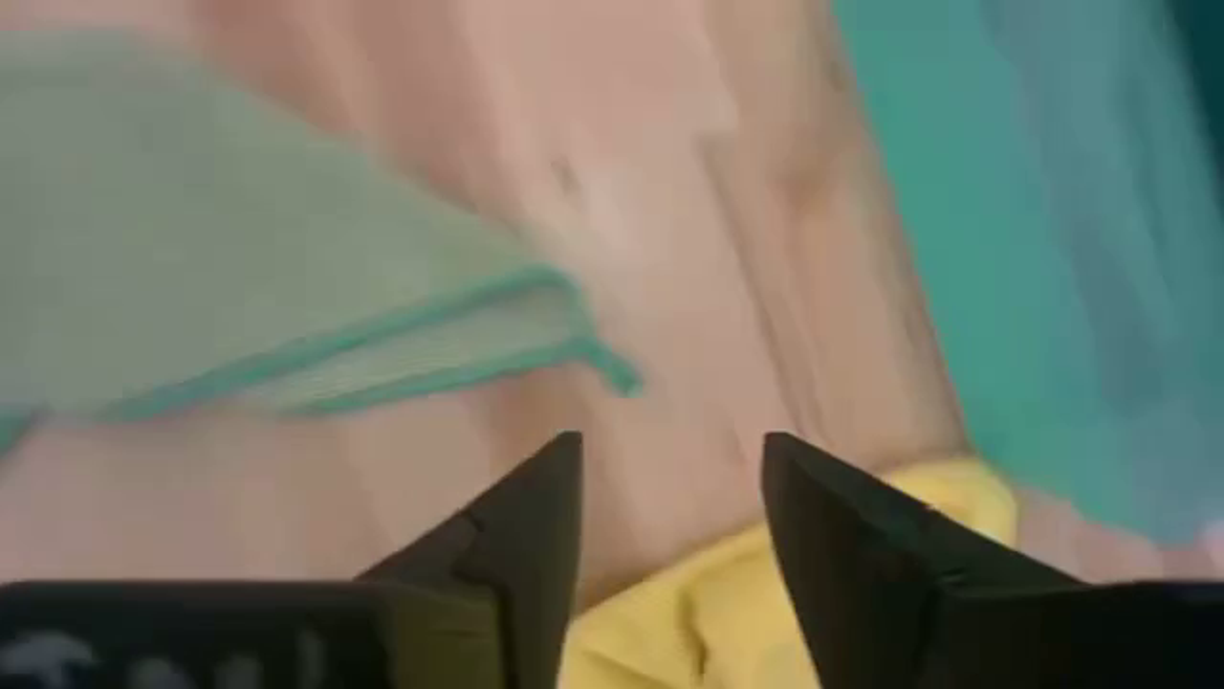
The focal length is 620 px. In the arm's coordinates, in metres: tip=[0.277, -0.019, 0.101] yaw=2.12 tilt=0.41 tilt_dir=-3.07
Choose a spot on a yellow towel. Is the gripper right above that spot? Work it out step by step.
Yellow towel: at (708, 613)
Spot straight below the gripper: (580, 399)
Error right in the picture ≈ 0.045 m
Error up in the picture ≈ -0.077 m
Picture right, in the arm's axes = (cos(yaw), sin(yaw)) = (cos(2.12), sin(2.12)) = (-0.522, 0.853)
Picture up, in the arm's axes = (-sin(yaw), cos(yaw)) = (-0.853, -0.522)
Move = error right × picture right + error up × picture up = 0.045 × (-0.522, 0.853) + (-0.077) × (-0.853, -0.522) = (0.042, 0.079) m
Target = tip + move = (0.277, -0.019) + (0.042, 0.079) = (0.319, 0.060) m
Length of the move = √(0.042² + 0.079²) = 0.089 m
Lined up (within 0.02 m)? 0.089 ≥ 0.02, so no
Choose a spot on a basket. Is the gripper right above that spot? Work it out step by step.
Basket: at (1052, 228)
Spot straight below the gripper: (580, 399)
Error right in the picture ≈ 0.207 m
Error up in the picture ≈ 0.069 m
Picture right, in the arm's axes = (cos(yaw), sin(yaw)) = (cos(2.12), sin(2.12)) = (-0.522, 0.853)
Picture up, in the arm's axes = (-sin(yaw), cos(yaw)) = (-0.853, -0.522)
Move = error right × picture right + error up × picture up = 0.207 × (-0.522, 0.853) + 0.069 × (-0.853, -0.522) = (-0.167, 0.141) m
Target = tip + move = (0.277, -0.019) + (-0.167, 0.141) = (0.110, 0.122) m
Length of the move = √((-0.167)² + 0.141²) = 0.219 m
Lined up (within 0.02 m)? 0.219 ≥ 0.02, so no
